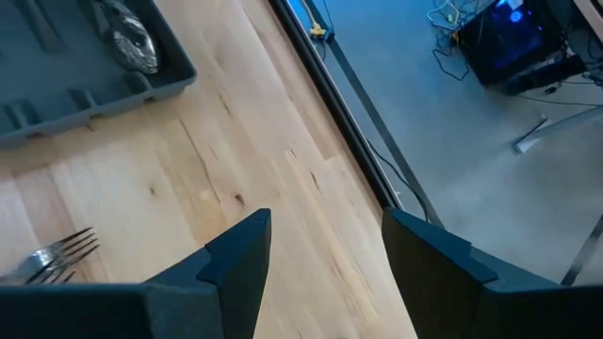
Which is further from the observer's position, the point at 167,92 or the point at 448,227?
the point at 448,227

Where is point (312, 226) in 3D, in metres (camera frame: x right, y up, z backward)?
(0.014, -0.079, -0.427)

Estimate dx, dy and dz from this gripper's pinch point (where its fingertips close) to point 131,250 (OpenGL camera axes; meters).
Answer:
(-0.194, -0.067, -0.216)

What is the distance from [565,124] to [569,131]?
2.475 feet

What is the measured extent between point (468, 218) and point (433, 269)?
6.481 ft

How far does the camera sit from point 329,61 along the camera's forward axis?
1.68 metres

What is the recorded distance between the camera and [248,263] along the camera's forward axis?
0.07m

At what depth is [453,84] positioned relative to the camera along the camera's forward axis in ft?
7.12

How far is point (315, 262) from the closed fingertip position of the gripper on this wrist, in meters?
0.32

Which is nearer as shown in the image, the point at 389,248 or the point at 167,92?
the point at 389,248

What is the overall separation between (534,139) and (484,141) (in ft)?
1.52

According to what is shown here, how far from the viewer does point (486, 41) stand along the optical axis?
7.430 feet

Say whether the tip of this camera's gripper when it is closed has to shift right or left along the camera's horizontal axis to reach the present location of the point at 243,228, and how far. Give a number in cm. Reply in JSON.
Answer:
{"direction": "left", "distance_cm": 2.7}

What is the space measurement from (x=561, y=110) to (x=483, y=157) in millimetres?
1168

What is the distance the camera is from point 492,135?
2175 mm

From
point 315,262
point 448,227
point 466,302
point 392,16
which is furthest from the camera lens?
point 392,16

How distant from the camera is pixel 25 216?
29.6cm

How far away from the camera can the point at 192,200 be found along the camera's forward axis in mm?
369

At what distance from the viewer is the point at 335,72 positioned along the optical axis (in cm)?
167.9

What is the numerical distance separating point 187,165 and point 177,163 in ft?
0.04

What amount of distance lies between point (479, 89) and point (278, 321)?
248.6cm

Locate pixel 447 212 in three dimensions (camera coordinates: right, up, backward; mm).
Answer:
(817, -238, -1718)

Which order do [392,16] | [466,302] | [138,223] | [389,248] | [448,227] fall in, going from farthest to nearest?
[392,16]
[448,227]
[138,223]
[389,248]
[466,302]

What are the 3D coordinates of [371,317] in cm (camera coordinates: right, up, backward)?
(9.6, -20.4, -42.0)

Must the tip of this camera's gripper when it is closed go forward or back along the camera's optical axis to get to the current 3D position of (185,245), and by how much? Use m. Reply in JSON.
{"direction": "forward", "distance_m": 0.240}

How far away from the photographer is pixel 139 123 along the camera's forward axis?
0.37 metres

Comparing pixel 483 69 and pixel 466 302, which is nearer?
pixel 466 302
